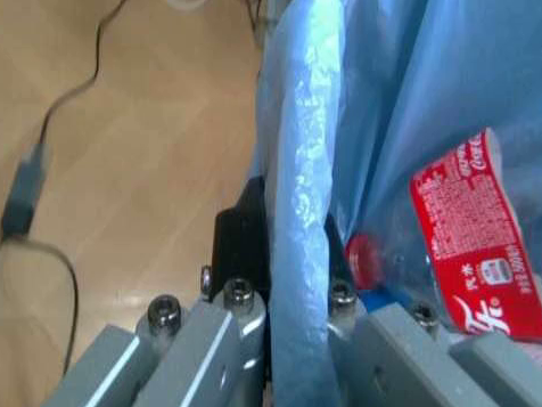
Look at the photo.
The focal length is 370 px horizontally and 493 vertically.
> Is it more than 70 centimetres from the camera to pixel (185, 113)?
yes
> how far pixel (247, 34) from pixel (185, 113)
Tell me briefly.
roughly 28.0 centimetres
> From the camera's point of view, is pixel (247, 34) or pixel (121, 165) farther away? Tell me briefly.
I'd go with pixel (247, 34).
> How far into the scene is pixel (104, 14), counting from the camera? Tell me briefly.
Roughly 101.4 centimetres.
> What depth does the camera see pixel (169, 203) at? Tell me briefly.
Somewhere near 87.4 centimetres.
> Has pixel (187, 67) got more than 200 centimetres of space between it and the camera?
no
